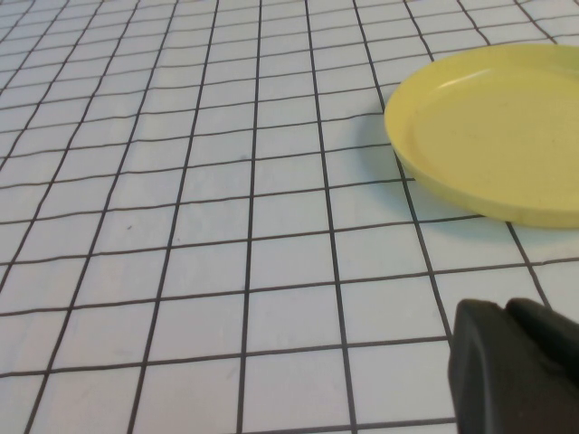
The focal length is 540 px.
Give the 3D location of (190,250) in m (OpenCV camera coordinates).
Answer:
(-0.057, 0.016, 0.324)

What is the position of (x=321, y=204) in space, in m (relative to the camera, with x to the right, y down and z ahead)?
(0.022, -0.012, 0.335)

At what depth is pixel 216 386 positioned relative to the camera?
0.832 ft

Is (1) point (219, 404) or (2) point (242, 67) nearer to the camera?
(1) point (219, 404)

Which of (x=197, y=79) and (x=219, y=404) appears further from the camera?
(x=197, y=79)

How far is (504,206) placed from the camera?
0.29 metres

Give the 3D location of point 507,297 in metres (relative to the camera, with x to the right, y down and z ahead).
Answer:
(0.106, 0.035, 0.263)

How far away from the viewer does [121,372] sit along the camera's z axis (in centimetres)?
26.9

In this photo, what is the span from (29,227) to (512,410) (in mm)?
351

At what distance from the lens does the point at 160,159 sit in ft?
1.31

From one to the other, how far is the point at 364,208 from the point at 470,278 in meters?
0.08

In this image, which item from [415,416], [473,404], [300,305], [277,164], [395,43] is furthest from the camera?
[395,43]

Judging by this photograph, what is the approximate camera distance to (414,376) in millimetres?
241

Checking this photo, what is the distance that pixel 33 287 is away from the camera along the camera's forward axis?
31.9 cm

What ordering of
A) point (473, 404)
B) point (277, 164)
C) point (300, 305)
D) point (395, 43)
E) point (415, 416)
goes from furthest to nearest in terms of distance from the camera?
point (395, 43) → point (277, 164) → point (300, 305) → point (415, 416) → point (473, 404)

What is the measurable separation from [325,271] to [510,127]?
0.16 m

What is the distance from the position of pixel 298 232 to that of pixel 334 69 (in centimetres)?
19.7

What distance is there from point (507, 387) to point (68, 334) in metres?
0.26

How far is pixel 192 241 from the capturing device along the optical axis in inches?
12.97

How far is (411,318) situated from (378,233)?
61mm

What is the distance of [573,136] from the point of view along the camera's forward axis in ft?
1.11

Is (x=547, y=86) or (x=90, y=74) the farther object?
(x=90, y=74)

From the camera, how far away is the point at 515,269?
0.27 m
